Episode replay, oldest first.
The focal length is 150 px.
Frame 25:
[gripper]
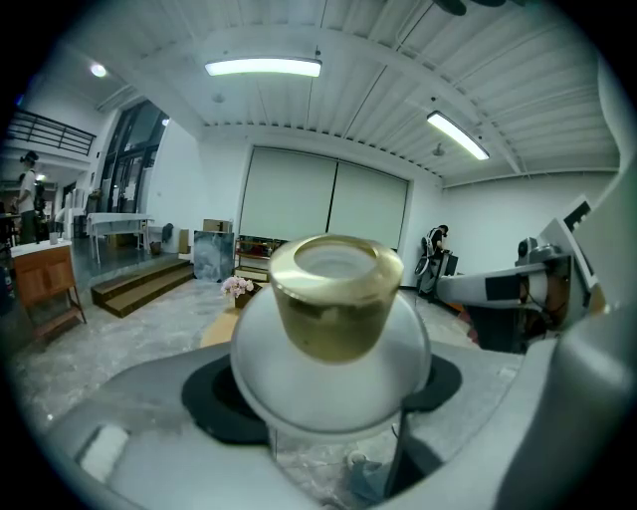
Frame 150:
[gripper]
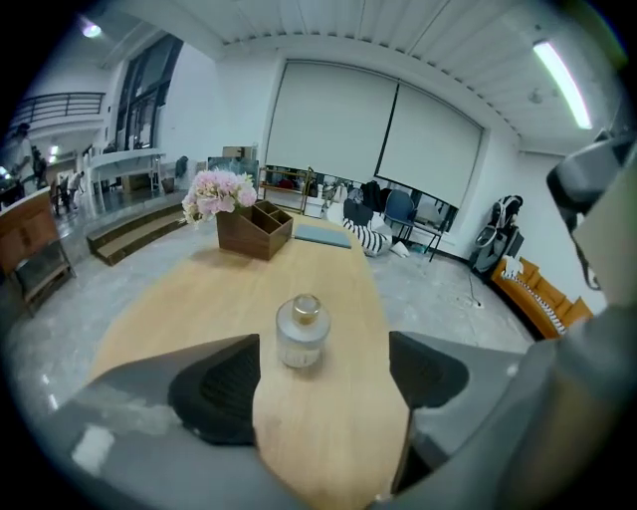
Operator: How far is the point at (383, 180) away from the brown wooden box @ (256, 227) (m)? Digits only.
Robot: 2.31
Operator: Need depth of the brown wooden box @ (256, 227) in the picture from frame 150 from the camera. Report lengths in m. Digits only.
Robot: 0.32
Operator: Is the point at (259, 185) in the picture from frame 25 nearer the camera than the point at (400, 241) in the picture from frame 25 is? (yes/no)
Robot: yes
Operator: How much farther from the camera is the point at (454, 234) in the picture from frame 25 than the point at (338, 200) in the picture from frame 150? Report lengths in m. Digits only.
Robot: 0.61
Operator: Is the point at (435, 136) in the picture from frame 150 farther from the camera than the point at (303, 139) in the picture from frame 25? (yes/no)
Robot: no
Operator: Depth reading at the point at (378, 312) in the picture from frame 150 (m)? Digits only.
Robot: 0.29
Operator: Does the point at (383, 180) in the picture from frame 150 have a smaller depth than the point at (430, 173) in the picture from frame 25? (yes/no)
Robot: yes
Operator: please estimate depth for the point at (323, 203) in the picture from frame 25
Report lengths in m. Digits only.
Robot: 2.79
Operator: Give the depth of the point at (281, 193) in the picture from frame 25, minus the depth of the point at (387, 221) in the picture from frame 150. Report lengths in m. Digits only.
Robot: 0.69
